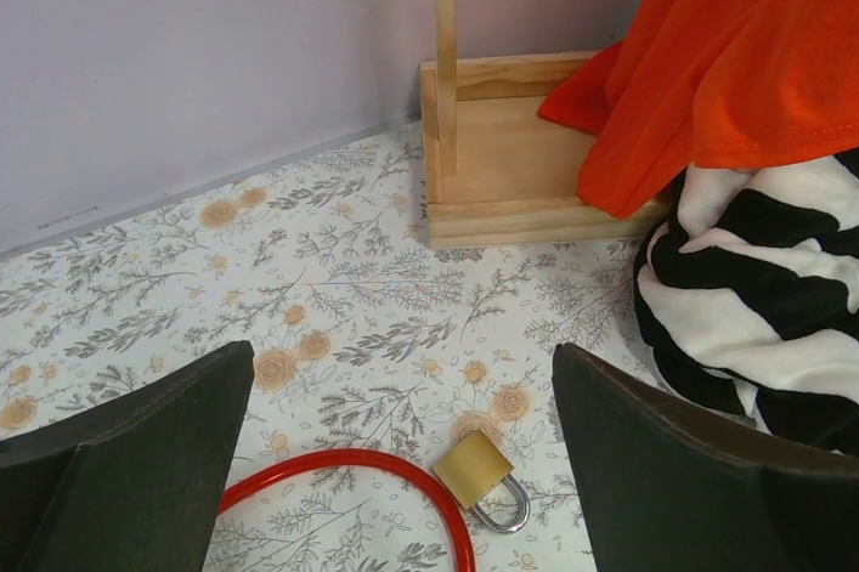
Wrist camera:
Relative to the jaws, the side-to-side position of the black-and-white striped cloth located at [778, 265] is 10.3in right.
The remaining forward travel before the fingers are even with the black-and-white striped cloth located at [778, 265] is 6.5in.
